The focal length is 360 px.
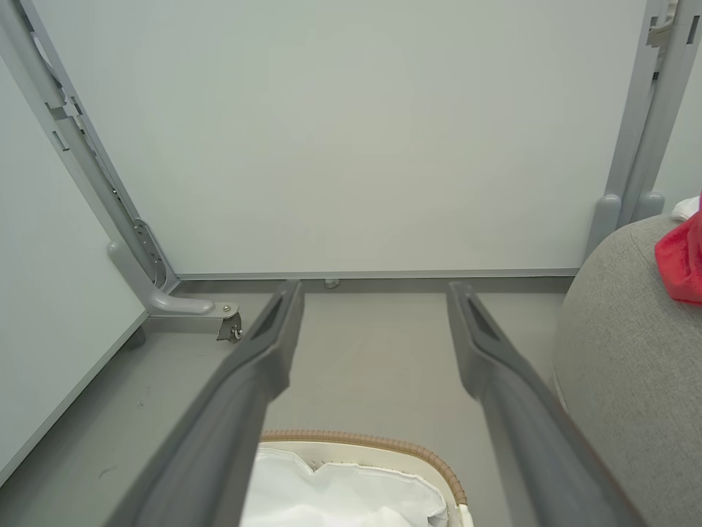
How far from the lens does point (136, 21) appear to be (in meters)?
0.537

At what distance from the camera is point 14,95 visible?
511mm

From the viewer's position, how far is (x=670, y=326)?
25.3 centimetres

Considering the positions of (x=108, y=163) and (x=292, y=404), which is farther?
(x=108, y=163)

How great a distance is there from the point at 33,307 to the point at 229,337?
0.305 m

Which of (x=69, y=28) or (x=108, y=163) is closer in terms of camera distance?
(x=69, y=28)

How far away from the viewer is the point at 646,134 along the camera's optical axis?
499 mm

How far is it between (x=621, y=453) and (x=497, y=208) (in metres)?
0.416

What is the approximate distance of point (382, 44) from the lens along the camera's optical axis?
0.500 metres

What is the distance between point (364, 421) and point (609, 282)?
1.259 ft

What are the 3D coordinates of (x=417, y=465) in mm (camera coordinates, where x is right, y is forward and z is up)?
(69, 365, -209)

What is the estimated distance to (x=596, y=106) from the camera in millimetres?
489

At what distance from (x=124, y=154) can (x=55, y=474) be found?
559 mm

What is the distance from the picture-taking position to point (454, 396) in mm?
552

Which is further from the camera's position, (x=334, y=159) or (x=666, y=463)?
(x=334, y=159)

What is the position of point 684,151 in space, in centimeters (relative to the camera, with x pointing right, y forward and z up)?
(48.9, 49.2, 16.4)

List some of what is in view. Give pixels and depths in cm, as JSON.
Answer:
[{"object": "seat", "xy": [684, 409], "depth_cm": 22.0}]

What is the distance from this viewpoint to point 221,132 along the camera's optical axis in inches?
24.45
